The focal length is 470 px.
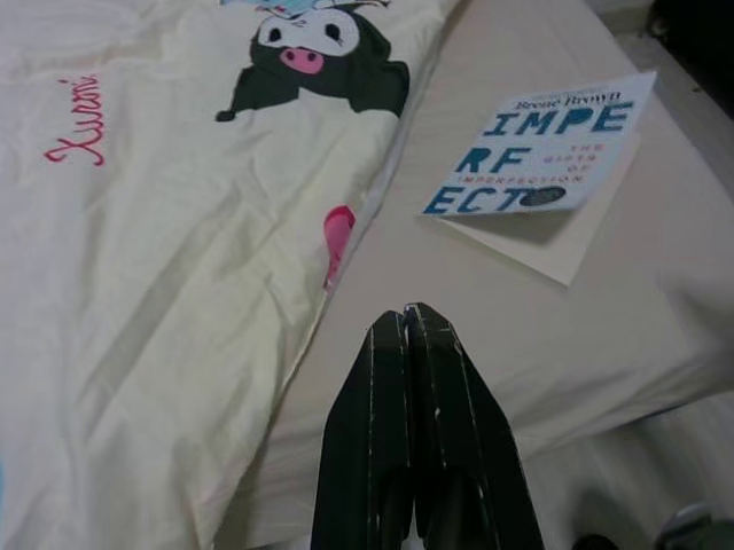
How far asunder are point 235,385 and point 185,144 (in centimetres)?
20.8

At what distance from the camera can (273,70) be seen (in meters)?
0.445

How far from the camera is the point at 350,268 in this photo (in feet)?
1.311

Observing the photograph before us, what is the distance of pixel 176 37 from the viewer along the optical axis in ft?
1.567

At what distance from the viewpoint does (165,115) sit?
1.330 feet

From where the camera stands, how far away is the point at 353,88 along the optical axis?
443mm

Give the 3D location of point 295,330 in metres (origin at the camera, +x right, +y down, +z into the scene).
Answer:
(-0.056, 0.036, 0.334)

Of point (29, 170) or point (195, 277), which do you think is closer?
point (195, 277)

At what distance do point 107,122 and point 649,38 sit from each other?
1.235 m

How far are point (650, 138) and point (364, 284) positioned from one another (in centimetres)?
33.8

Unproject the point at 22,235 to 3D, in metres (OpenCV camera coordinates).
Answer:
(-0.250, -0.032, 0.332)

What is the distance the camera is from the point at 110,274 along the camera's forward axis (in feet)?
1.042

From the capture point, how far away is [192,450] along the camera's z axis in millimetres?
285

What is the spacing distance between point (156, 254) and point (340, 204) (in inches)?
5.56

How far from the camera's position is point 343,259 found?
0.391m

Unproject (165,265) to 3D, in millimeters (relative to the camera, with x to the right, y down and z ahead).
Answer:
(-144, -10, 324)

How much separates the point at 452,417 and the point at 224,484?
266 mm

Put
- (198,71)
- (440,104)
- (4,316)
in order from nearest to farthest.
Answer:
1. (4,316)
2. (198,71)
3. (440,104)

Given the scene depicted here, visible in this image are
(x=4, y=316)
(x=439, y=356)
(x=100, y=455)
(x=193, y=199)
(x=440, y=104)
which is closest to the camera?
(x=439, y=356)

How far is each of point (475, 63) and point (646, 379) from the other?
0.382 metres

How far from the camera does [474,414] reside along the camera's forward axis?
0.073m

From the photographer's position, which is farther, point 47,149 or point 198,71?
point 198,71

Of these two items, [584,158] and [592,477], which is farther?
[592,477]
